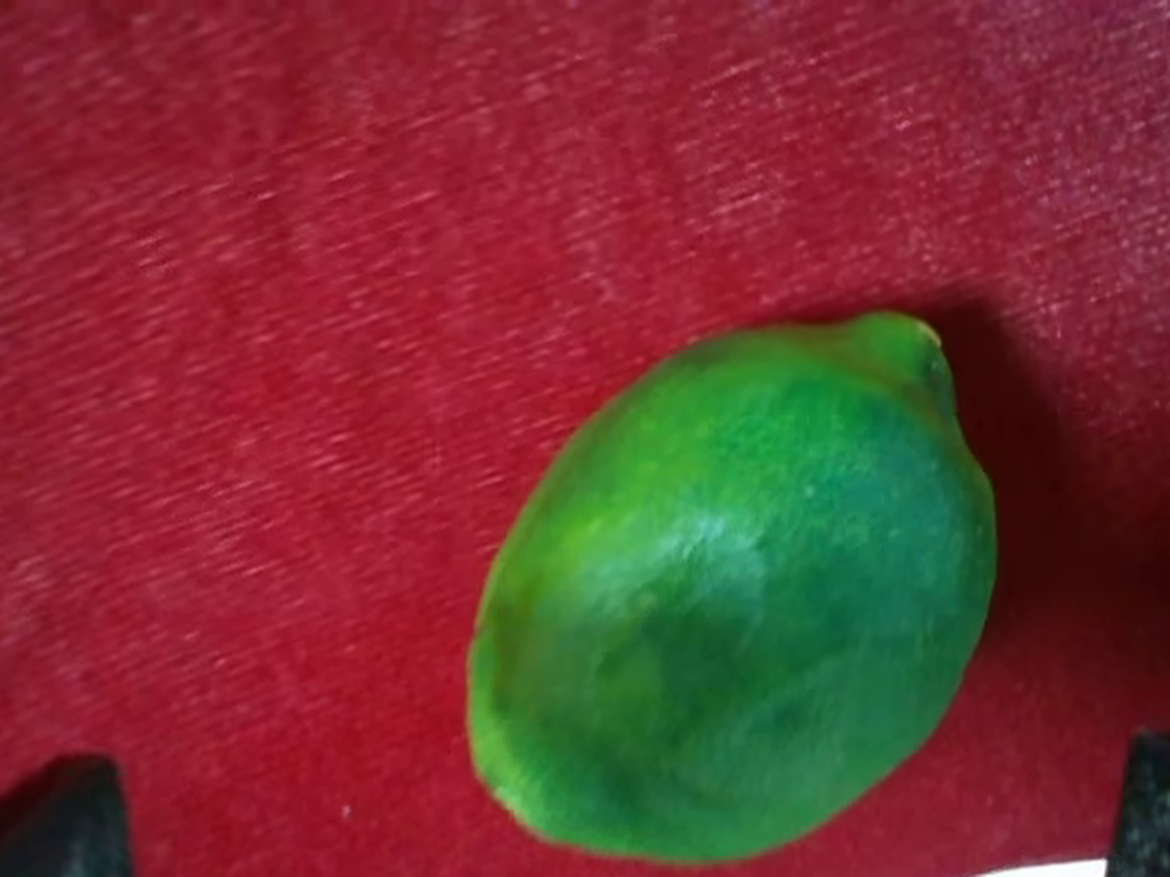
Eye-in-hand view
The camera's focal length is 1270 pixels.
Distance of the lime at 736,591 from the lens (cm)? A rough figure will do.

15 cm

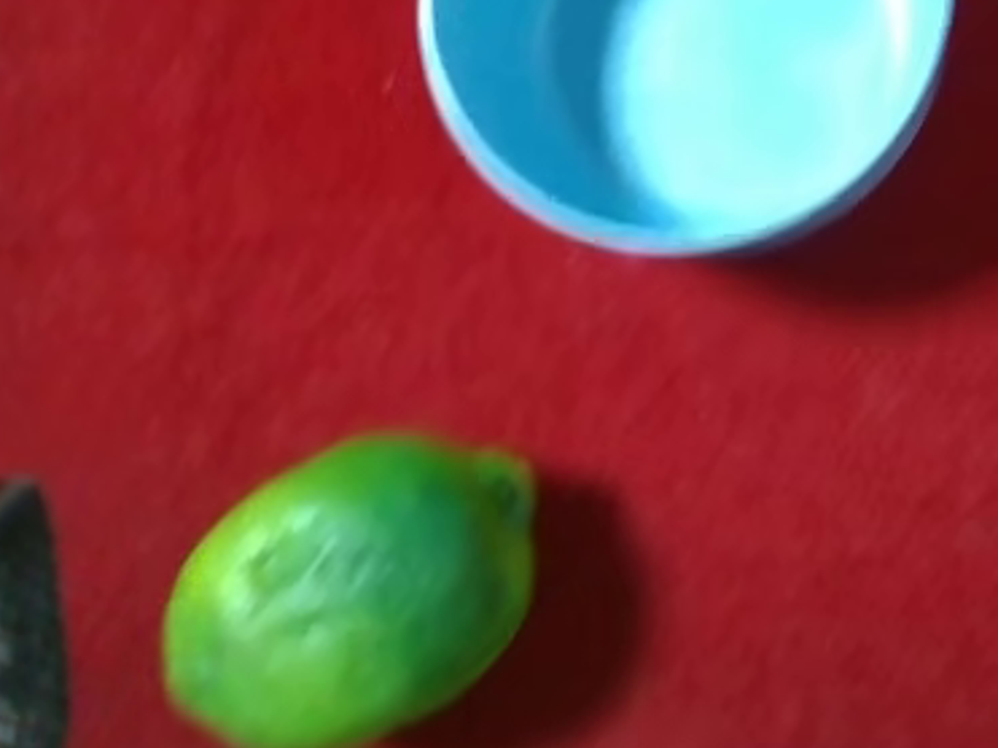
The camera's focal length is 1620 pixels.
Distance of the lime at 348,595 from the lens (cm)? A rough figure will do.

33 cm

